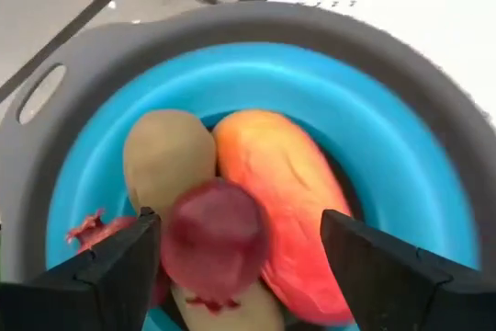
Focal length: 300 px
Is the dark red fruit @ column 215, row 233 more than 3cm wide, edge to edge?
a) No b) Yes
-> b
